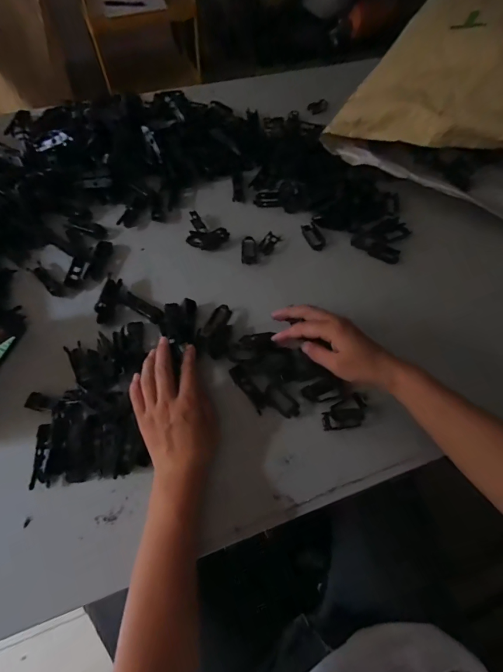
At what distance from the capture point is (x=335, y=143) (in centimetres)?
61.6

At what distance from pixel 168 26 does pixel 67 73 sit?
456 mm

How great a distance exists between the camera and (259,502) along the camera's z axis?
388 mm

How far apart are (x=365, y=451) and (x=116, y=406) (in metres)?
0.300

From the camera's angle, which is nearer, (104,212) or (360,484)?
(360,484)

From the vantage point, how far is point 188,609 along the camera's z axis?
296mm

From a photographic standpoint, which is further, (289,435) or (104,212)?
(104,212)

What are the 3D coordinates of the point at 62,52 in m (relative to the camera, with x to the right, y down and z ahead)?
(-0.742, -1.112, 1.363)

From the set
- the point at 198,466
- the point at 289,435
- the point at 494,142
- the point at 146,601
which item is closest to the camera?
the point at 146,601

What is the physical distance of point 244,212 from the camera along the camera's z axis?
0.568 metres

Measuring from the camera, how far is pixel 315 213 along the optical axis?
56.5cm

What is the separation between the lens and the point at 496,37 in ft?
1.710

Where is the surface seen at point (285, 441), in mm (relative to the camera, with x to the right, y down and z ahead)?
(41, 126, 416)

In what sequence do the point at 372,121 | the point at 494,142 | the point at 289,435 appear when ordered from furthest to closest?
the point at 372,121 → the point at 494,142 → the point at 289,435

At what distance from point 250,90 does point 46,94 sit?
116.3 centimetres

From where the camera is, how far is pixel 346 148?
2.034 ft

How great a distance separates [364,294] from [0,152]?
24.23 inches

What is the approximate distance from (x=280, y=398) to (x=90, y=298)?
29.5 centimetres

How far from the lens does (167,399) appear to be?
1.202 ft

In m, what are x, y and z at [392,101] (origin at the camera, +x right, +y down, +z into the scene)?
(0.227, -0.377, 0.557)

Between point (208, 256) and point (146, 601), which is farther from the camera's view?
point (208, 256)

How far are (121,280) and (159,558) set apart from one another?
347 millimetres

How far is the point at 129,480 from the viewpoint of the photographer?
38.7 cm
